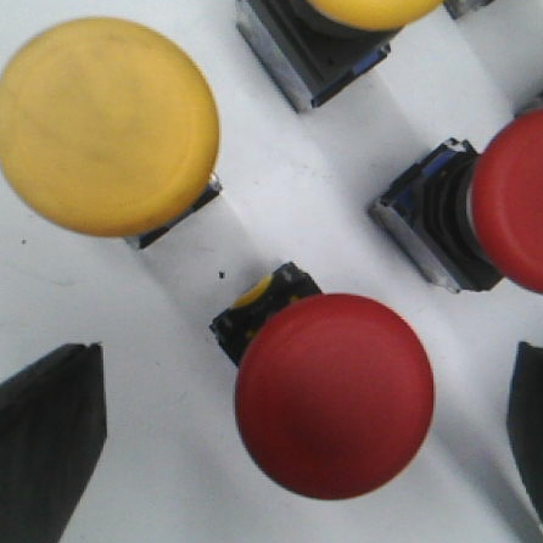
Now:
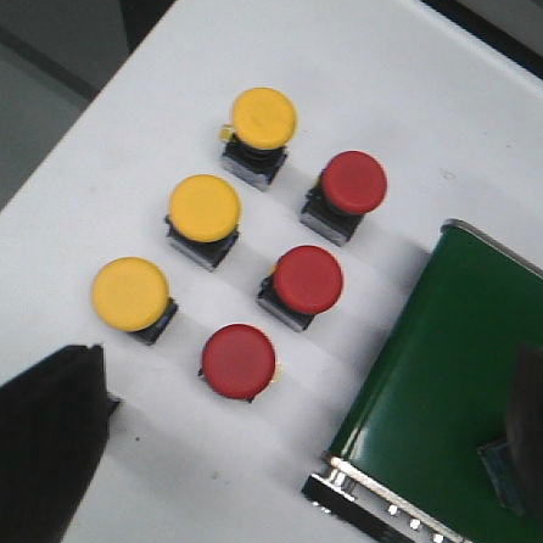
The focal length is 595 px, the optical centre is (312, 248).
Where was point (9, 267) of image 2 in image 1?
out of view
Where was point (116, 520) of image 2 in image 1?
[147, 403]
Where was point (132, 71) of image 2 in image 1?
out of view
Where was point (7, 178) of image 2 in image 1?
out of view
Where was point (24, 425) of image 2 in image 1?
on the gripper
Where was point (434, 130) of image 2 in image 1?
out of view
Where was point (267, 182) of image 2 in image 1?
out of view
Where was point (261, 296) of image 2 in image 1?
out of view
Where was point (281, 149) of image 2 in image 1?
out of view
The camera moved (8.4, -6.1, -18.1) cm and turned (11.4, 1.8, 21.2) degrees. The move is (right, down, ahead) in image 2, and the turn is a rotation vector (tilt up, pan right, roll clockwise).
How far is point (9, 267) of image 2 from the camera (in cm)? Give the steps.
In image 1: out of view, so can't triangulate
Estimated depth ~ 36.3 cm
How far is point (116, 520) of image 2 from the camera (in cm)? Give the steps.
In image 1: (147, 403)
Lens distortion: small
Without the rotation = (147, 403) rotated by (-11.4, -1.8, -21.2) degrees = (209, 597)
Disparity in x = 209 - 116 = 93 px
Pixels from centre = 209 - 312 = -103 px
Depth = (focal length * move right - pixels from centre * move ahead) / disparity = (595 * 8.4 - (-103) * (-18.1)) / 93 = (4998 - 1864.3) / 93 = 3133.7 / 93 = 33.7 cm
